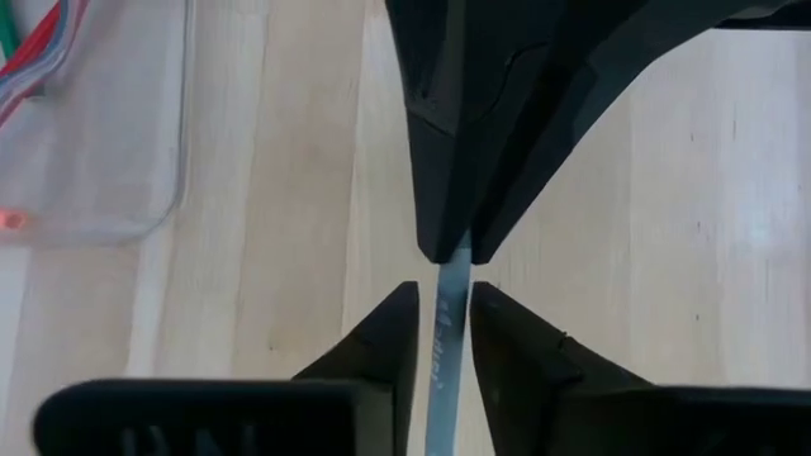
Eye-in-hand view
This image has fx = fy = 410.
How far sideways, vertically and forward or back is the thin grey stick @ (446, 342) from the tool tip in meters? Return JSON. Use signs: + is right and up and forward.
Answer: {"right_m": -0.001, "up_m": -0.006, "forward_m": -0.008}
